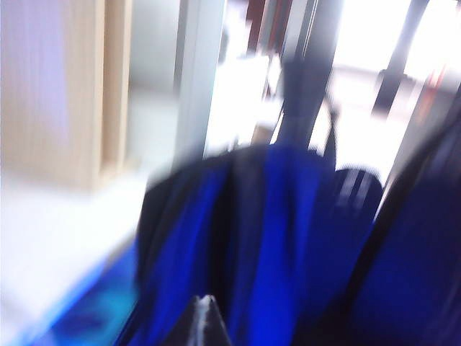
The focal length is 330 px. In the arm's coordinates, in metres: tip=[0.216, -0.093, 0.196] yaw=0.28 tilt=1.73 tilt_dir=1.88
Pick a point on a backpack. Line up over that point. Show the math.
Backpack: at (274, 238)
Where the gripper would land: below the picture
Offset right in the picture ≈ 0.087 m
Offset up in the picture ≈ 0.306 m
Picture right, in the arm's axes = (cos(yaw), sin(yaw)) = (cos(0.28), sin(0.28)) = (0.961, 0.276)
Picture up, in the arm's axes = (-sin(yaw), cos(yaw)) = (-0.276, 0.961)
Move = offset right × picture right + offset up × picture up = 0.087 × (0.961, 0.276) + 0.306 × (-0.276, 0.961) = (-0.001, 0.318) m
Target = tip + move = (0.216, -0.093) + (-0.001, 0.318) = (0.215, 0.225) m
Length of the move = √((-0.001)² + 0.318²) = 0.318 m
Lined up already (within 0.02 m)? 0.318 ≥ 0.02, so no
